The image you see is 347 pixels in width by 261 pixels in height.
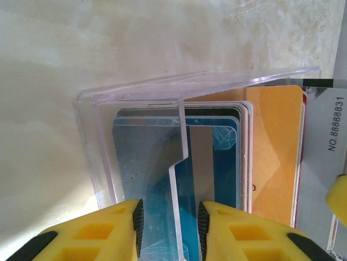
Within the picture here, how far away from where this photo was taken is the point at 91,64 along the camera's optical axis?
9.4cm

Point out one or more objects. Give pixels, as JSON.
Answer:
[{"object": "clear plastic case", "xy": [98, 141]}]

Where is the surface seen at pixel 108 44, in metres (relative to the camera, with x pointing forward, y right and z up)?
(0.098, -0.028, 0.040)

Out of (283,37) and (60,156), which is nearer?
(60,156)

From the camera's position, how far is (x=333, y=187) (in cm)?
9.8

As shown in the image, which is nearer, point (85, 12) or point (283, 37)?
point (85, 12)

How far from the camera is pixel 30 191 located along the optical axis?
84 mm

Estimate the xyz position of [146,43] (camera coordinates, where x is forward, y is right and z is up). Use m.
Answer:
(0.112, -0.012, 0.047)

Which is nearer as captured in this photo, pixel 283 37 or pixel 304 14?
pixel 283 37

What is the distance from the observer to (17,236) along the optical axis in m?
0.08

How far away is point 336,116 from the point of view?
0.10m

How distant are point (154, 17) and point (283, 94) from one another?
76mm

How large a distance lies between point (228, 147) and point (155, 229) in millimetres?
50

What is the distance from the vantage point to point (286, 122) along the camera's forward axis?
0.301 feet

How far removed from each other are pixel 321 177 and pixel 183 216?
0.07 metres

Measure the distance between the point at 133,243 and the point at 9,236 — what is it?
5.0cm

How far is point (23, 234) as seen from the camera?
8.5 cm

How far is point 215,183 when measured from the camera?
3.32 inches
